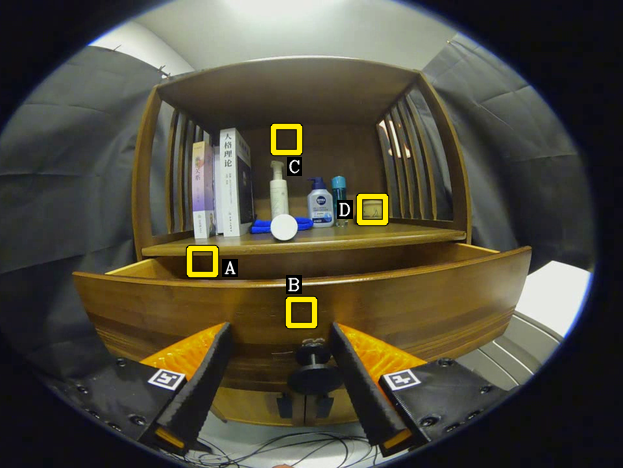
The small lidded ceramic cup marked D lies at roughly 20.2 inches from the camera.
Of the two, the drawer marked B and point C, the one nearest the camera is the drawer marked B.
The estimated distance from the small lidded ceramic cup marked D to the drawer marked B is 16.7 inches.
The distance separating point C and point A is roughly 18.5 inches.
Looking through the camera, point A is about 13.8 inches away.
